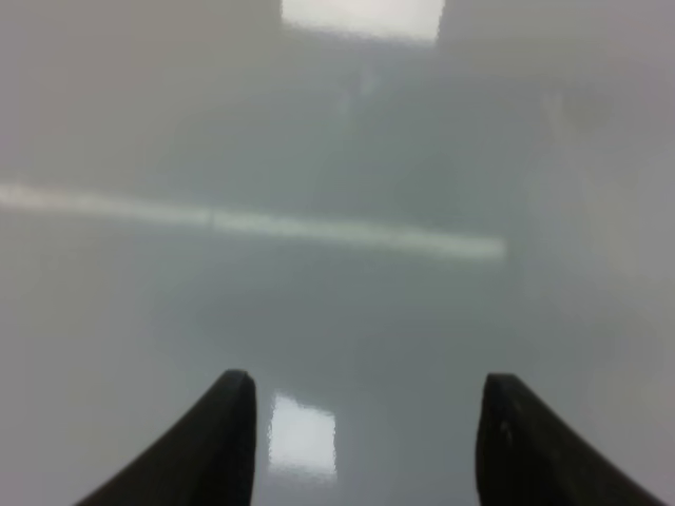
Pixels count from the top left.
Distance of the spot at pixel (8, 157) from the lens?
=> 36.5 cm
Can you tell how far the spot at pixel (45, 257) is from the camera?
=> 36.3 cm
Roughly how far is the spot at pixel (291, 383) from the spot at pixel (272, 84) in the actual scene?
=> 16.8 cm
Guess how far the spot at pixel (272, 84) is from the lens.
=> 36.4 cm
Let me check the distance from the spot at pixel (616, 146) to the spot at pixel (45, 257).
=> 32.4 cm
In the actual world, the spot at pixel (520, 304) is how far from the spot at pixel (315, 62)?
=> 17.7 cm
